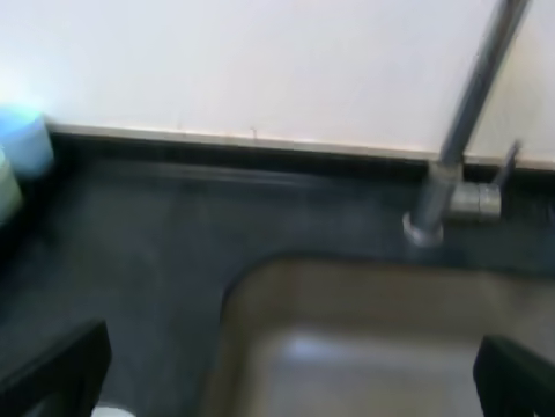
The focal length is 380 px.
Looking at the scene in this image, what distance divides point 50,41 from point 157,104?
5.37 inches

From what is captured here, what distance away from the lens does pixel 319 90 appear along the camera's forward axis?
1.527ft

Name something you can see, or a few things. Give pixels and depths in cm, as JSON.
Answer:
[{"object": "faucet", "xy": [467, 127], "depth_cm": 38.3}]

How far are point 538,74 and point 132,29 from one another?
475mm

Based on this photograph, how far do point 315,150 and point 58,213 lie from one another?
0.341 meters

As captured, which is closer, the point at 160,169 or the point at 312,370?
the point at 312,370

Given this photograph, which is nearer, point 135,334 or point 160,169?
point 135,334

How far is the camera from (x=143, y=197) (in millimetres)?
512

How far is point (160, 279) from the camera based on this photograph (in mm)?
419

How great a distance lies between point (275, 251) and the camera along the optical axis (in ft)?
1.459

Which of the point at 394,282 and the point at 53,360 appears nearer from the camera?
the point at 53,360

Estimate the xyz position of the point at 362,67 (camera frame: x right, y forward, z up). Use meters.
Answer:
(0.100, 0.439, 0.164)

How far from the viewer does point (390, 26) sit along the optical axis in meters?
0.404

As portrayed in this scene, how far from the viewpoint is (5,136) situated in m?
0.455

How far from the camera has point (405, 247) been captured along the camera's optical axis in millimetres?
449

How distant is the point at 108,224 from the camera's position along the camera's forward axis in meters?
0.479

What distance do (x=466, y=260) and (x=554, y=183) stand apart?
204mm

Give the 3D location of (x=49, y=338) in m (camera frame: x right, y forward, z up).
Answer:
(-0.221, 0.373, -0.126)
